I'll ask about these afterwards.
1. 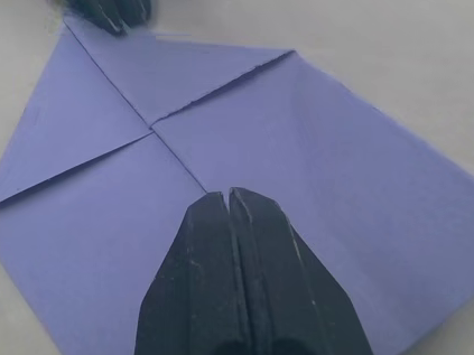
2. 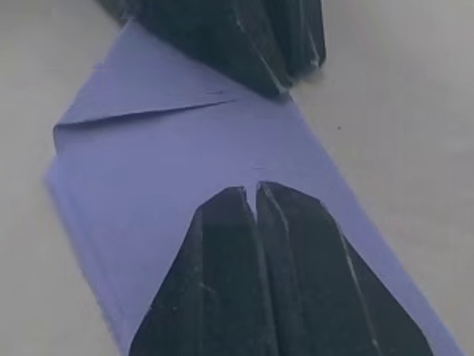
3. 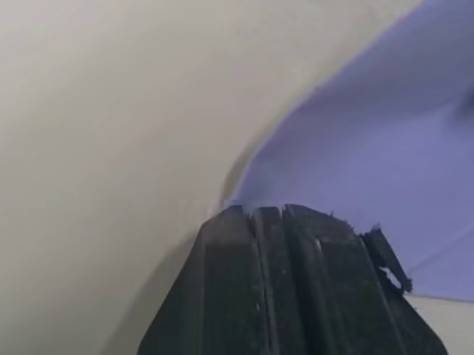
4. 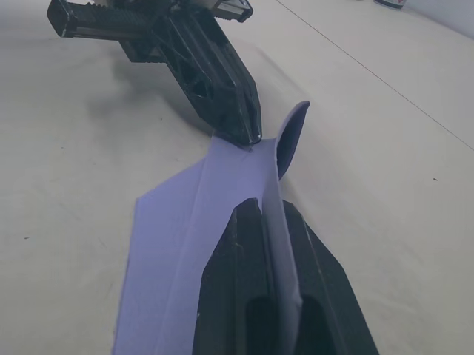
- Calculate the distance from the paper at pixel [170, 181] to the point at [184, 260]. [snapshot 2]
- Roughly 3.6 centimetres
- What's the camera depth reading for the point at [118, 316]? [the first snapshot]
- Roughly 9.1 centimetres
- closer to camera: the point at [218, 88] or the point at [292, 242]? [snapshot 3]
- The point at [292, 242]
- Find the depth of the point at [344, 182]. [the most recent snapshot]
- Roughly 16.0 centimetres
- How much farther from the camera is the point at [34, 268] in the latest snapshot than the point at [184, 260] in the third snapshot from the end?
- 2.4 centimetres
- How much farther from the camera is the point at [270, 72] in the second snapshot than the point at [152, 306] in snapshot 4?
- 3.1 centimetres
